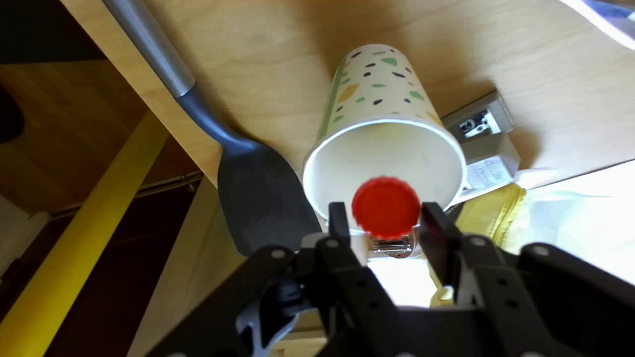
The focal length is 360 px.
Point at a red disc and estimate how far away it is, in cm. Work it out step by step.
Pixel: (384, 200)
Endpoints: (355, 192), (416, 222)
Size in pixels = sqrt((416 - 355)^2 + (222 - 192)^2) = 68 px
Actual size ≈ 3.1 cm
Depth = focal length * actual size / size in pixels = 360 * 3.1 / 68 = 16.4 cm
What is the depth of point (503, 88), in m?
0.277
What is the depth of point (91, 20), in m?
0.260
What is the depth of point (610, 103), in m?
0.280
